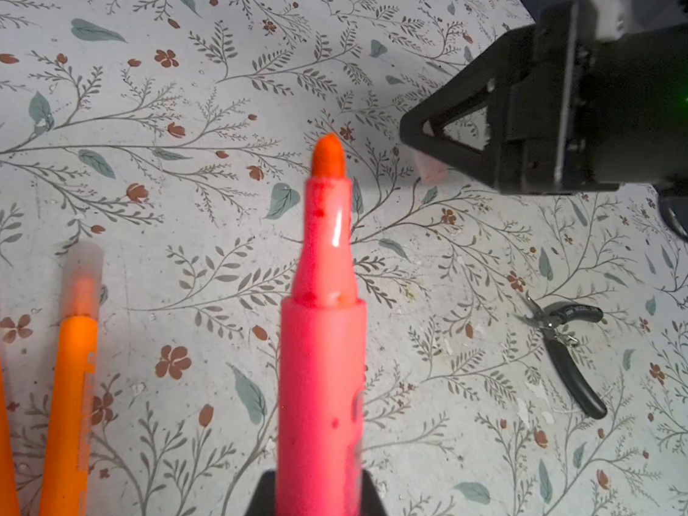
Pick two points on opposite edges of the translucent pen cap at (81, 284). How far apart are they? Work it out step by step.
Real size ~ 3.6 cm
Opposite edges: (79, 315), (85, 241)
Size in the image = sqrt((85 - 79)**2 + (315 - 241)**2) = 74 px
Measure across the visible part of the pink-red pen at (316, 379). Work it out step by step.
Real size ~ 1.5 cm
Opposite edges: (279, 379), (364, 381)
Size in the image = sqrt((364 - 279)**2 + (381 - 379)**2) = 85 px
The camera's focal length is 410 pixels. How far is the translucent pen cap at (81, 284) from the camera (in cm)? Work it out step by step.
Depth = focal length * real size / size in the image = 410 * 3.6 / 74 = 19.9 cm
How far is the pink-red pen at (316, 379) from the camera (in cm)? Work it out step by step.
Depth = focal length * real size / size in the image = 410 * 1.5 / 85 = 7.2 cm
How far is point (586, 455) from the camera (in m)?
0.290
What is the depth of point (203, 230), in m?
0.240
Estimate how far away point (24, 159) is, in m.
0.214
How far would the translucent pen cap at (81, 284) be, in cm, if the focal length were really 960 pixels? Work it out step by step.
Depth = focal length * real size / size in the image = 960 * 3.6 / 74 = 46.7 cm
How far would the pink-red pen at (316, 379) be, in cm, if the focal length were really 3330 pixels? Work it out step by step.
Depth = focal length * real size / size in the image = 3330 * 1.5 / 85 = 58.8 cm
